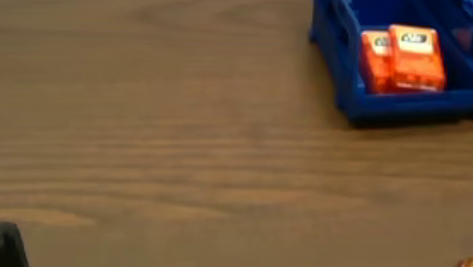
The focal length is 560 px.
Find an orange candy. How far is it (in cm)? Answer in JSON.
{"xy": [417, 50], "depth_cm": 39.9}
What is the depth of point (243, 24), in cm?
51.8
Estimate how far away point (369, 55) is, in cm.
40.3
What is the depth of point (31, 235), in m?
0.301
